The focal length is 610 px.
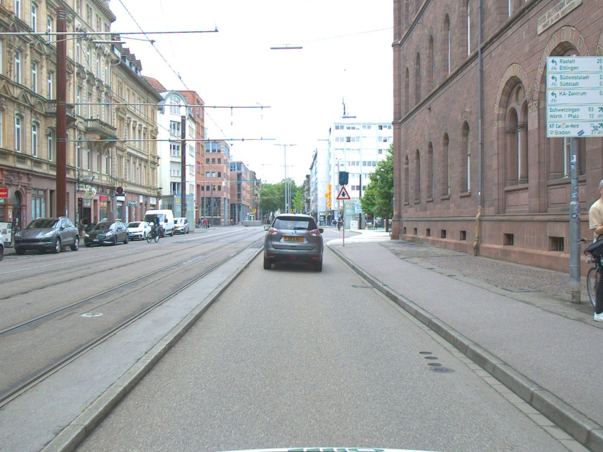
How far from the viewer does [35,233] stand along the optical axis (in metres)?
28.5

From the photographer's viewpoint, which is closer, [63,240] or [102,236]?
[63,240]

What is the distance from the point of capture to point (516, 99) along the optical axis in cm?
1969

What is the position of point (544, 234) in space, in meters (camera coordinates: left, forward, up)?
(-6.70, 16.76, -0.22)

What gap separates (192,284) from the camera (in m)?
12.5

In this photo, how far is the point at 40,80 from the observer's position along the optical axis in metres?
39.8

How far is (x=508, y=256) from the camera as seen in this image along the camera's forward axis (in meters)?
19.3

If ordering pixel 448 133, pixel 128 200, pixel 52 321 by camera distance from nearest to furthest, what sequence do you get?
pixel 52 321, pixel 448 133, pixel 128 200

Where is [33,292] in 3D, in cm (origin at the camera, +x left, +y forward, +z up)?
(487, 1110, -115)

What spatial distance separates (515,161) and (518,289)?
10041 mm

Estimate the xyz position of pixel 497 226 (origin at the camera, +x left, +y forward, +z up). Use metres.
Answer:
(-6.63, 20.55, -0.02)

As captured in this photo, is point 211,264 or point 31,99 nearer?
point 211,264

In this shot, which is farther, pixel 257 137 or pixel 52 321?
pixel 257 137

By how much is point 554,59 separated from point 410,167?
26.2m

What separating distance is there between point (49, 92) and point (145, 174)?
28015 mm

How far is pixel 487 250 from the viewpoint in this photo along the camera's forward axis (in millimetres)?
21347

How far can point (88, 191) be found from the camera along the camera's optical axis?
4626 cm

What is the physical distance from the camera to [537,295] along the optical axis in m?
10.4

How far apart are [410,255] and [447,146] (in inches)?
338

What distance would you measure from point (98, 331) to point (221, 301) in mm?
3284

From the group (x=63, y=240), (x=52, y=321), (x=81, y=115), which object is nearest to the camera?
(x=52, y=321)

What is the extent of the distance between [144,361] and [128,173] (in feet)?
193

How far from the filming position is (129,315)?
881 cm
